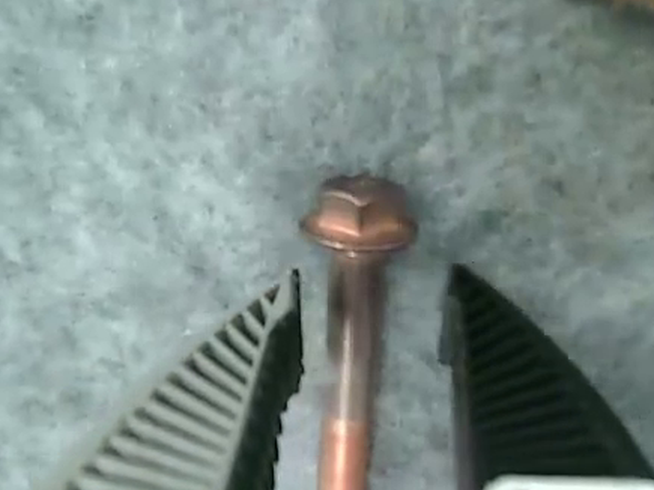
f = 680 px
How far are the copper bolt seen at (351, 365) and the surface at (184, 418) from each other?
A) 2 centimetres
B) 4 centimetres
B)
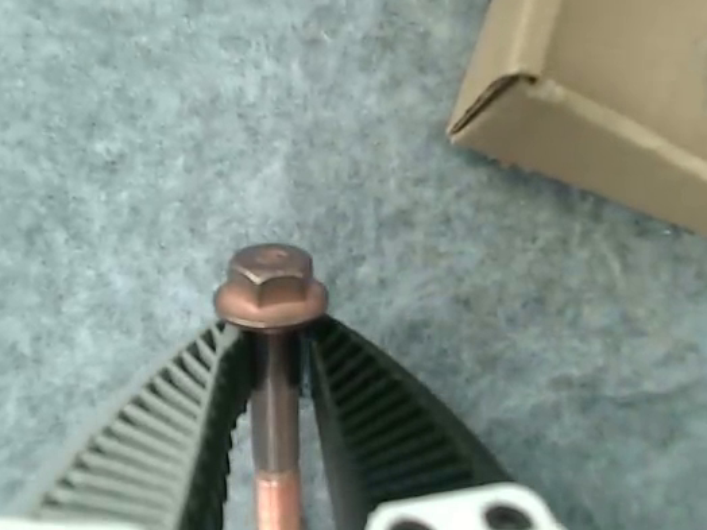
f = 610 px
How far are the carpet seen at (54, 132) and the surface at (552, 77) from each other?
A) 4 centimetres
B) 7 centimetres
C) 21 centimetres
D) 12 centimetres
D)
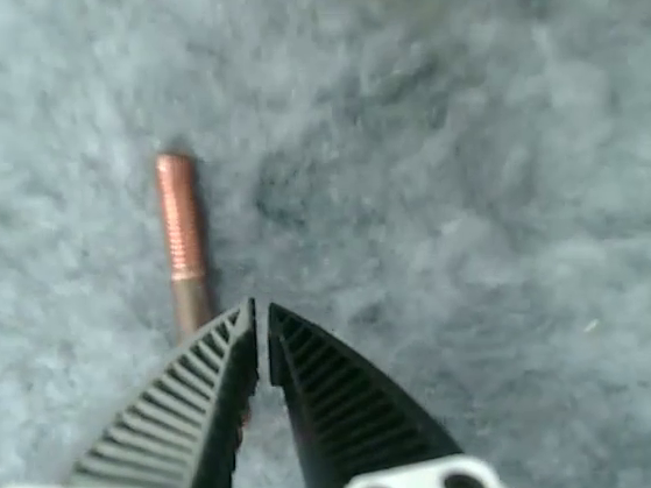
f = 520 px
How far are the surface at (44, 21) and the copper bolt seen at (181, 233) from each other?
A) 6 centimetres
B) 3 centimetres
A)
